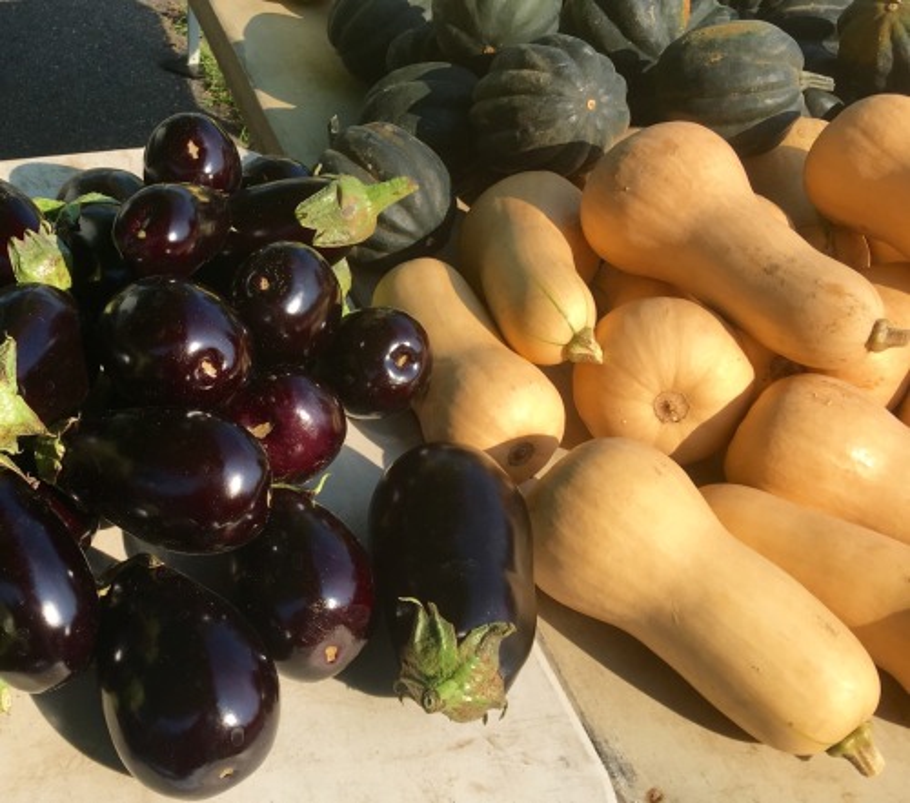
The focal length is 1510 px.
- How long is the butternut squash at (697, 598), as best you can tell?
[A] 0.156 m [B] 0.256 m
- B
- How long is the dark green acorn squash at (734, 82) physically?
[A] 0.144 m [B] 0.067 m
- A
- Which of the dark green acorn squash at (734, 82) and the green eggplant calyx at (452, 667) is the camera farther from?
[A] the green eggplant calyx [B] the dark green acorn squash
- B
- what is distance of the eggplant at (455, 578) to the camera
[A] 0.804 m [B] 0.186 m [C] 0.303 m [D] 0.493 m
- A
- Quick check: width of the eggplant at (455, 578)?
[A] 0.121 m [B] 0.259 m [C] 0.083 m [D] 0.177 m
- C
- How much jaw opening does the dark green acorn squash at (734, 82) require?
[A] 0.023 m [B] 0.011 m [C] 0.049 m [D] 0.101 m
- D
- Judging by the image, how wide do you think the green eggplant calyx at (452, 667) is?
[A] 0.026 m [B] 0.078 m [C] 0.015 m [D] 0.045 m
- B
